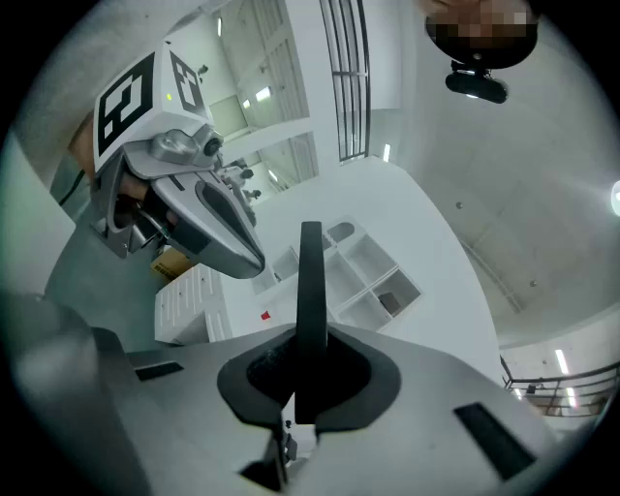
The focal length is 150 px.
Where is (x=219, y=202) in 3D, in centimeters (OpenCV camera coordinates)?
(-8.3, -3.9, 11.6)

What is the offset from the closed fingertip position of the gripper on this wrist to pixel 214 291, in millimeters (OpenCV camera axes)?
(-654, 249, 759)

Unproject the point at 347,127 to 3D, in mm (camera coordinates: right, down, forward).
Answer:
(709, -2403, 2425)

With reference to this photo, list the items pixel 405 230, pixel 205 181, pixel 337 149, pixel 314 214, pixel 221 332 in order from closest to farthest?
pixel 205 181 < pixel 221 332 < pixel 405 230 < pixel 314 214 < pixel 337 149

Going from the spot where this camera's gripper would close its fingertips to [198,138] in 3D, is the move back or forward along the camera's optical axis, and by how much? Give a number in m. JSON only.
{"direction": "back", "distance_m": 0.025}

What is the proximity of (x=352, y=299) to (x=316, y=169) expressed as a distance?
2.35 m

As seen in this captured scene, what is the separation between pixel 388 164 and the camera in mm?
2401

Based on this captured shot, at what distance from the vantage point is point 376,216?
1.72 metres

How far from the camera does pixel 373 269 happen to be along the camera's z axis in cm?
138.6

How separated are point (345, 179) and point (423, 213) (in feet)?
4.29

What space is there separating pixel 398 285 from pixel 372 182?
1667mm

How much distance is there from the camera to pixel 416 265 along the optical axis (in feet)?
4.29

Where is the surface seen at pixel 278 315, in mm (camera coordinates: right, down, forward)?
(-324, 666, 1324)

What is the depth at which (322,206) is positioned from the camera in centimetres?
198.2

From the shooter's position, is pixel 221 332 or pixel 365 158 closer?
pixel 221 332

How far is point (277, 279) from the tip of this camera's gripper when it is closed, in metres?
1.26

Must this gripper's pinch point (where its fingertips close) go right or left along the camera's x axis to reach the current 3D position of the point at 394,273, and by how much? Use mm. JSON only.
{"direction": "right", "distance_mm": 713}

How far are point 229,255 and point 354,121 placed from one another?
11.621 feet

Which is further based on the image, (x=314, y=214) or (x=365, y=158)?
(x=365, y=158)

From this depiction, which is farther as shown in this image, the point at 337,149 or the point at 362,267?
the point at 337,149

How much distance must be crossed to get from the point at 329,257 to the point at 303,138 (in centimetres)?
230.1

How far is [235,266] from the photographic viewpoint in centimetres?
10.9

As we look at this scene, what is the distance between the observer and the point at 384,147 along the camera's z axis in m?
2.61

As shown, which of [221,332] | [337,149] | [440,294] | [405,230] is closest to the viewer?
[221,332]

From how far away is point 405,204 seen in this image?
175.1 cm

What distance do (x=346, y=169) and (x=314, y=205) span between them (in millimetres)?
1139

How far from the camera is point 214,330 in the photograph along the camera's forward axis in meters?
0.71
